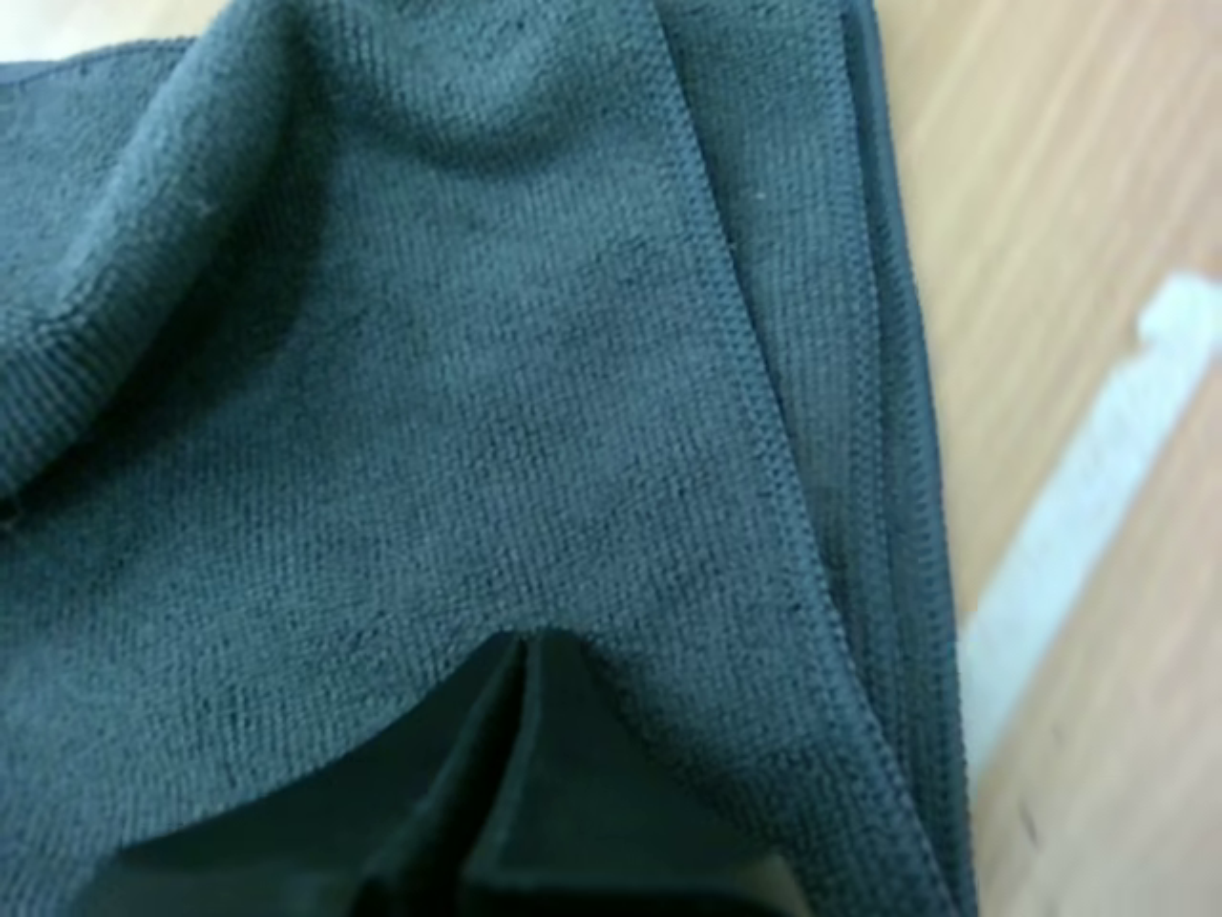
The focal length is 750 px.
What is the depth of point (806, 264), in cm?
12.3
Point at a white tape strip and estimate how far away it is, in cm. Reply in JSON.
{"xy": [1070, 554], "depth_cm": 11.4}
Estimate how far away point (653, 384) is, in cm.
12.2
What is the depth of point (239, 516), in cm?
12.7
